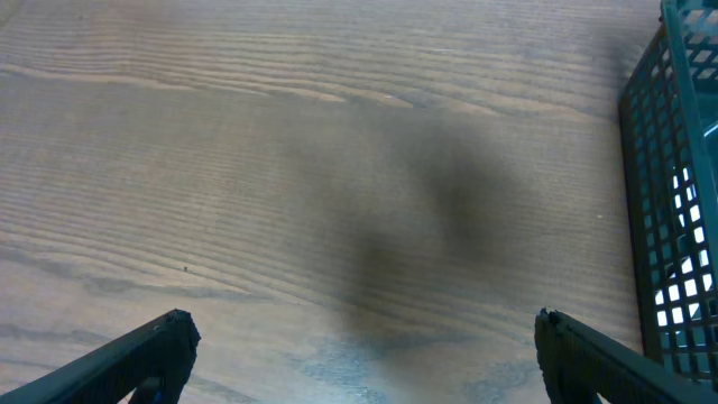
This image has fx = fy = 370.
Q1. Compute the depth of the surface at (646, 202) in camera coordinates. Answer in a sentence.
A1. In camera coordinates, the surface at (646, 202) has a depth of 24.0 cm.

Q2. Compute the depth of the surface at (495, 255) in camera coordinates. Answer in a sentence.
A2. In camera coordinates, the surface at (495, 255) has a depth of 26.3 cm.

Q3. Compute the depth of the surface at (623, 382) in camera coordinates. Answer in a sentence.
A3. In camera coordinates, the surface at (623, 382) has a depth of 6.5 cm.

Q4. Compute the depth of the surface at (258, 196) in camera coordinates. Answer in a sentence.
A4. In camera coordinates, the surface at (258, 196) has a depth of 30.4 cm.

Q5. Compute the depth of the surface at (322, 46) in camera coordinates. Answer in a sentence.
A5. In camera coordinates, the surface at (322, 46) has a depth of 36.4 cm.

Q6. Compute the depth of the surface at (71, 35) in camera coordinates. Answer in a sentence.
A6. In camera coordinates, the surface at (71, 35) has a depth of 42.0 cm.

